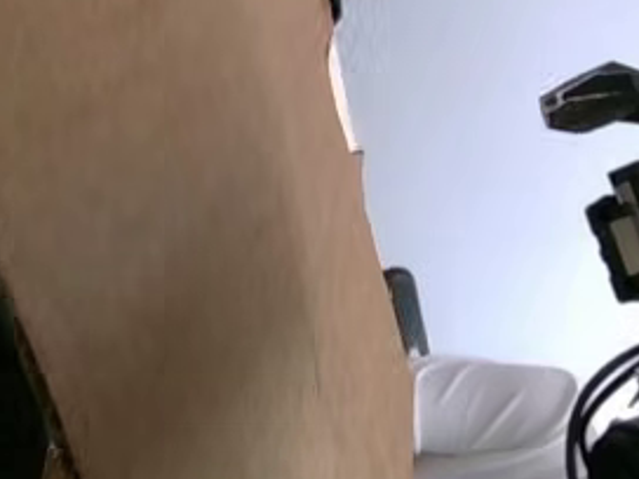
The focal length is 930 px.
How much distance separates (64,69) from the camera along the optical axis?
2.32 inches

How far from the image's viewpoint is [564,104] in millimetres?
262

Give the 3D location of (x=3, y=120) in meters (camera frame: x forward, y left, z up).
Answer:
(0.054, 0.019, 0.007)

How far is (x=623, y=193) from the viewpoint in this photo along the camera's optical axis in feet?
0.98

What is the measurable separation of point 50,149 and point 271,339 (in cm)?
3.5

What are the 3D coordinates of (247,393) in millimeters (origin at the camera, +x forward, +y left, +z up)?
(80, 6, -13)

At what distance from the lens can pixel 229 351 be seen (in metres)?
0.08

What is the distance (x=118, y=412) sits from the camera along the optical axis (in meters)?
0.06

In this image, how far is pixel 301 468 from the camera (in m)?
0.09

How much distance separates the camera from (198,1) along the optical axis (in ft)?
0.25

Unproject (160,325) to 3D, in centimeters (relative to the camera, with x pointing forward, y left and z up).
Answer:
(6.7, 1.2, -0.6)

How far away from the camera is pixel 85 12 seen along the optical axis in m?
0.06

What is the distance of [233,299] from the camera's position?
79 mm
